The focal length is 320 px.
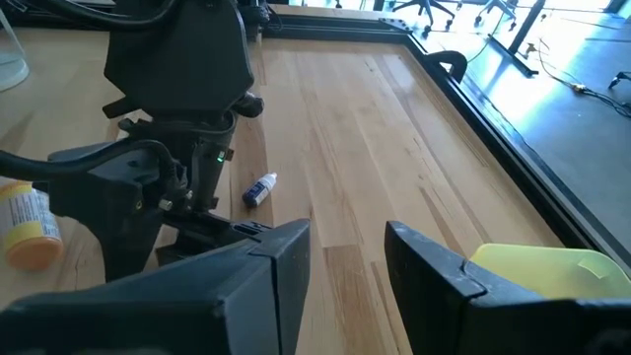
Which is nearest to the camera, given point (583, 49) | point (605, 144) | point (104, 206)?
point (104, 206)

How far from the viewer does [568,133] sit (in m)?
2.127

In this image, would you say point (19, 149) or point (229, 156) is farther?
point (19, 149)

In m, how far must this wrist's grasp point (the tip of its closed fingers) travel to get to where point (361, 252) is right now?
0.220

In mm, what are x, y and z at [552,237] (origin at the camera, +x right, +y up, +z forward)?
(265, -69, 365)

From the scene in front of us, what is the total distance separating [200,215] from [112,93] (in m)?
0.332

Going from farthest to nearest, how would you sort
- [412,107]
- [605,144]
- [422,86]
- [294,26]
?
[605,144]
[294,26]
[422,86]
[412,107]

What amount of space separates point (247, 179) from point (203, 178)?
5.59 inches

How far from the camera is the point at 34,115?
392 millimetres

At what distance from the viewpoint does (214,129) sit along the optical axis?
212mm

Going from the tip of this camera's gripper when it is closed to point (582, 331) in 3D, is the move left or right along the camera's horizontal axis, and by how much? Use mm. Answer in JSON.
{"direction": "right", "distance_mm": 19}

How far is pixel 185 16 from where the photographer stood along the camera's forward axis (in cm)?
15.2

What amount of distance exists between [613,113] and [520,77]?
0.701 meters

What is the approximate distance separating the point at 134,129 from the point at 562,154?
2386 mm

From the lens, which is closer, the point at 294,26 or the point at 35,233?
the point at 35,233

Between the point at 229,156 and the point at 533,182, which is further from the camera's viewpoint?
the point at 533,182

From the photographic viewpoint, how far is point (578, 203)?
5.460 ft

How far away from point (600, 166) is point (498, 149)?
2.050 meters

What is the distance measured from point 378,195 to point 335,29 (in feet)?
1.400

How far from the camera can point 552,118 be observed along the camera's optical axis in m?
2.235

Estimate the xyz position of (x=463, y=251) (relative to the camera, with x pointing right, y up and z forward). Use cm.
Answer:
(15.0, -7.9, 33.6)

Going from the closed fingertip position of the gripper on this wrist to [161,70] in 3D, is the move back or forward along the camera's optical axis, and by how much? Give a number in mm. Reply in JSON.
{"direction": "forward", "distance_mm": 47}

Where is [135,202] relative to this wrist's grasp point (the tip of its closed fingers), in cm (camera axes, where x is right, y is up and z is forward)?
(-10.7, 0.5, 5.5)

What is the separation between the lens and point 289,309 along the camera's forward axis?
2.85 inches

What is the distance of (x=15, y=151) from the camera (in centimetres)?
35.0

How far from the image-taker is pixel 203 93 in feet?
0.524

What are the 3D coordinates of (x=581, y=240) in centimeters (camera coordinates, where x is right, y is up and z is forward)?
(28.2, -6.8, 34.4)
